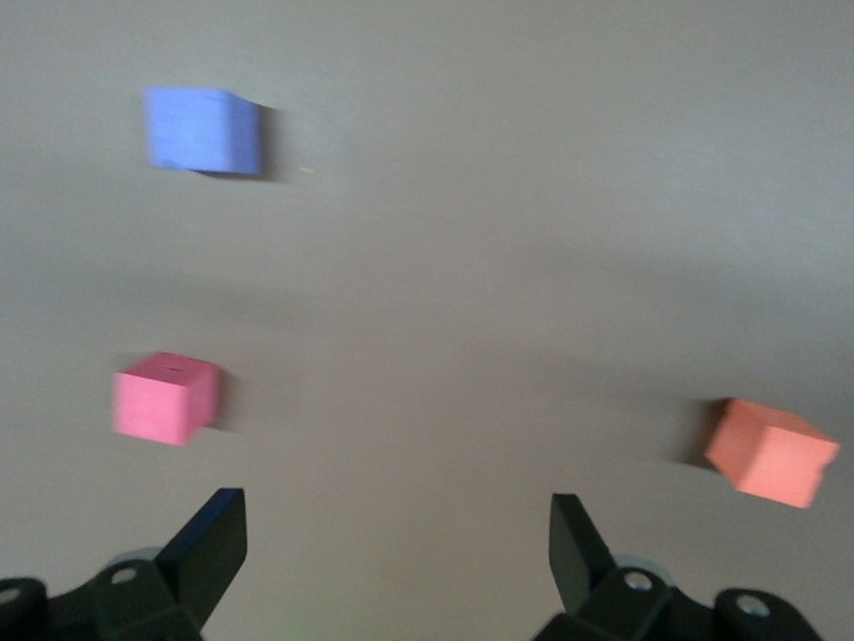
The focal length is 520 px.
- In a horizontally flipped, selfie-style version of this photo, is the block located at (x=771, y=454) on the right or left?
= left
- If the purple-blue cube located at (x=203, y=127) were nudged slightly to the left in the image, would the gap between it and the block located at (x=771, y=454) in the photo shrink?
= no
